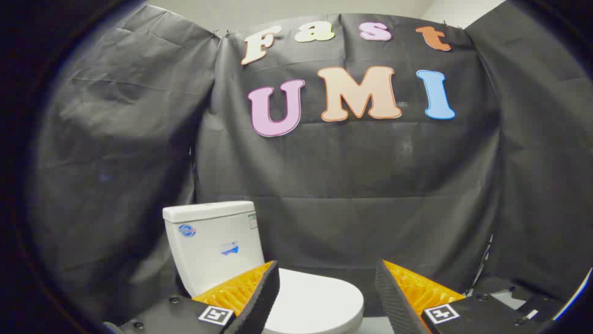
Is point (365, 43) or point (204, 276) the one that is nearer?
point (204, 276)

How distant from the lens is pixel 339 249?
2.637 ft

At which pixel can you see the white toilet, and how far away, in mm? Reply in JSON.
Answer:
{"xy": [242, 265], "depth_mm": 637}

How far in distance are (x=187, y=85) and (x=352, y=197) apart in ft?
3.752

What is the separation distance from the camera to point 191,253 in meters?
0.502

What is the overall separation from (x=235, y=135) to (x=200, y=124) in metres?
0.290

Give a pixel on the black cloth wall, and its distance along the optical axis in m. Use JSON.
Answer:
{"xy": [364, 192], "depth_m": 0.819}

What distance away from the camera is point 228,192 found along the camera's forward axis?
98.7 centimetres

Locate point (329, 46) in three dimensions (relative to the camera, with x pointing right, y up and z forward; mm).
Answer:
(133, 758, 882)

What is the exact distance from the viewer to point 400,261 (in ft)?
2.308

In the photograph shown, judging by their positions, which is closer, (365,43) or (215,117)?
(365,43)

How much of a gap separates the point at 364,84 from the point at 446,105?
0.416 m

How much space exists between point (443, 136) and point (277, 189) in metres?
0.833

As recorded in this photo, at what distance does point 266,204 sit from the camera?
36.63 inches

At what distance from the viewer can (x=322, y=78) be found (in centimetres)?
88.1

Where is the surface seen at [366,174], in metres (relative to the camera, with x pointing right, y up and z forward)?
(0.299, -0.035, 0.822)

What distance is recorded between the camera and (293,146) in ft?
3.033

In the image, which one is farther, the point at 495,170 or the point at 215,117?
the point at 215,117

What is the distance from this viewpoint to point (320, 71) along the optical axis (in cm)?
88.3
